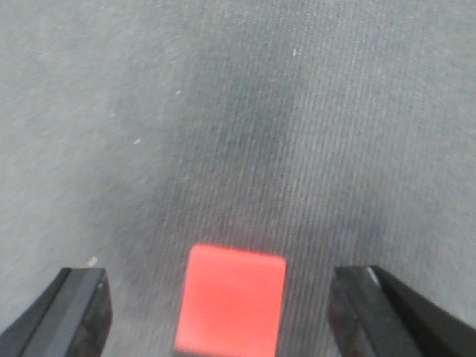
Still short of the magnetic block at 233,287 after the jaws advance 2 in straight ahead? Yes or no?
No
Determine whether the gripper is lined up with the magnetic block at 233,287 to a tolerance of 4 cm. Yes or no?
Yes
